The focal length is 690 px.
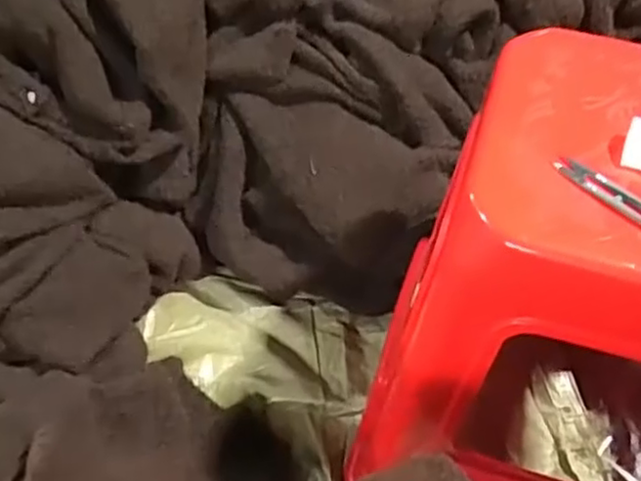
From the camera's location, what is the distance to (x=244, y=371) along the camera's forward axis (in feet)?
3.276

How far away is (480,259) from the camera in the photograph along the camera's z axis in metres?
0.551

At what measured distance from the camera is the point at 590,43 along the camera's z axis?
26.23 inches

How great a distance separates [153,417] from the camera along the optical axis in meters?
0.932

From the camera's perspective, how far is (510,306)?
564 mm

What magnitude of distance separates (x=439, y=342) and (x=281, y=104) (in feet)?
1.617

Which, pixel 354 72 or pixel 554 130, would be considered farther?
pixel 354 72

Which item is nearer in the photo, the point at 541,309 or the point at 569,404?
the point at 541,309

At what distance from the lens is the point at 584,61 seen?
655 millimetres

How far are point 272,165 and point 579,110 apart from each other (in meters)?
0.496

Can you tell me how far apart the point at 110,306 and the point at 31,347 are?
0.113 metres

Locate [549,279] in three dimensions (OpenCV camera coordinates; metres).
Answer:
(0.180, 0.030, 0.534)

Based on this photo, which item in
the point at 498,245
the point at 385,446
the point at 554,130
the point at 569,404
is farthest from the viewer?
the point at 569,404

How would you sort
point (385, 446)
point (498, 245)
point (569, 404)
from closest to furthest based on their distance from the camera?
1. point (498, 245)
2. point (385, 446)
3. point (569, 404)

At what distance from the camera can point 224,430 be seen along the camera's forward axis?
93.6cm

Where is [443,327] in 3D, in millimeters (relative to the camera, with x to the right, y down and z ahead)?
(110, 79, 616)

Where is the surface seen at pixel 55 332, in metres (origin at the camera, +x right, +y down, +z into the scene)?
(-0.356, 0.124, 0.949)

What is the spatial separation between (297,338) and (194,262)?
192mm

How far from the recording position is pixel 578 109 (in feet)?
2.030

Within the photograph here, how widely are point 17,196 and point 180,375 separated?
327 mm

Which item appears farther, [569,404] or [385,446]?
[569,404]

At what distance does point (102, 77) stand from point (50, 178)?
6.01 inches

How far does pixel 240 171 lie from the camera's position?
1.005m
